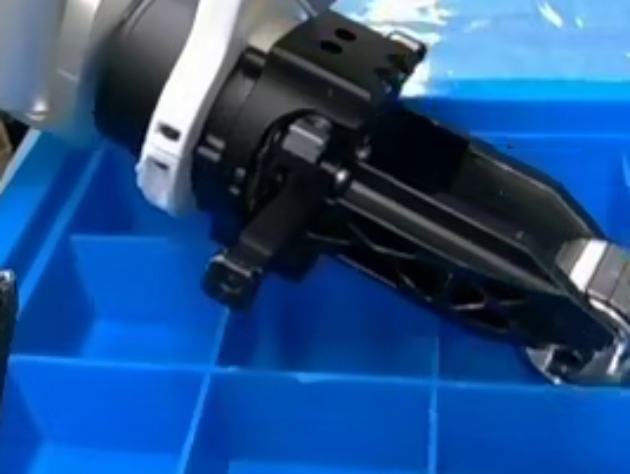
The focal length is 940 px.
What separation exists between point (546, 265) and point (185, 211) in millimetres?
87

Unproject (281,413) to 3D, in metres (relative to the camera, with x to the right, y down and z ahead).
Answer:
(-0.008, 0.042, 0.224)

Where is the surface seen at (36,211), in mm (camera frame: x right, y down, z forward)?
(-78, -7, 254)

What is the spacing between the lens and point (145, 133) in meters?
0.238

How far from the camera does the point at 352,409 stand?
0.222 metres

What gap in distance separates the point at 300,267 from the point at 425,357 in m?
0.054

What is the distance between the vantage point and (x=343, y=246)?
0.216 m

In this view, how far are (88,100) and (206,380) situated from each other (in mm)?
81

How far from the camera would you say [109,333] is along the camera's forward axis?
26.7 cm

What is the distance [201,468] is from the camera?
213 millimetres

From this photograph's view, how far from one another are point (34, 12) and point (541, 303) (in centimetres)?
13.9

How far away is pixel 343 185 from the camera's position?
0.208 meters

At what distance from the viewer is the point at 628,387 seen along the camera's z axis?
0.226 m

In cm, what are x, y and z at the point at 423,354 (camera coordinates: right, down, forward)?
(2.9, 3.2, 25.8)

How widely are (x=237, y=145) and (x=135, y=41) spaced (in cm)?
4.2

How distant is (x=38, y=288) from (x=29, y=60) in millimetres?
61

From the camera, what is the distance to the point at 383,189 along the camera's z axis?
0.688 ft

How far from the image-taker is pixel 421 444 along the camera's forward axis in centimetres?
22.3
